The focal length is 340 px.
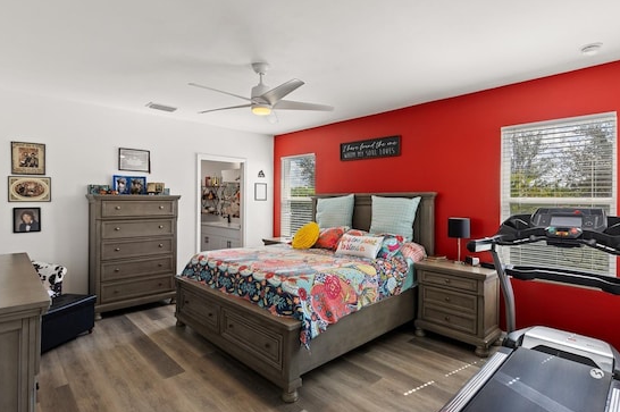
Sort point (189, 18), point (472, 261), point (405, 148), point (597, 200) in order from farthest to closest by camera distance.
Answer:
point (405, 148), point (472, 261), point (597, 200), point (189, 18)

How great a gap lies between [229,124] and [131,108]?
55.0 inches

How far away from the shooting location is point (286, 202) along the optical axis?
626 cm

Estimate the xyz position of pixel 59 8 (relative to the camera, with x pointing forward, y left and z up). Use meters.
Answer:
(2.22, 1.58, 1.25)

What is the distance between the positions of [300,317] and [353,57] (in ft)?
7.07

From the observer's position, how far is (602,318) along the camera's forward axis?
2896 millimetres

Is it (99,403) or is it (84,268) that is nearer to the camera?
(99,403)

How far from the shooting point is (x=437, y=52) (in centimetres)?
275

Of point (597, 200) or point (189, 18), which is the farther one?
point (597, 200)

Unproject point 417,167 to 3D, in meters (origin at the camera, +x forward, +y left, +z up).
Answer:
(4.27, -1.36, 0.49)

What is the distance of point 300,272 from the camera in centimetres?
293

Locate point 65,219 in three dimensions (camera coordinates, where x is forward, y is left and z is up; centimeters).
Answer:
(435, 301, -17)

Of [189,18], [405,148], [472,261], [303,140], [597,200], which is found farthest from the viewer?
[303,140]

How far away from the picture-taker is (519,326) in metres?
3.36

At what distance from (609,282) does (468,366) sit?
4.22 feet

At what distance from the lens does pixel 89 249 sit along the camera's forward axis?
14.6 ft

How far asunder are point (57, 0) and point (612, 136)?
13.9 ft

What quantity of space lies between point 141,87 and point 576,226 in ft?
13.7

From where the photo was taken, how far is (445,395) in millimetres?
2510

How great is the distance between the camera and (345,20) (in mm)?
2295

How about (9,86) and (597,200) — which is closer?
(597,200)

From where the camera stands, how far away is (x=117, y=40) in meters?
2.65

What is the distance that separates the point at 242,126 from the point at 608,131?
15.2 feet
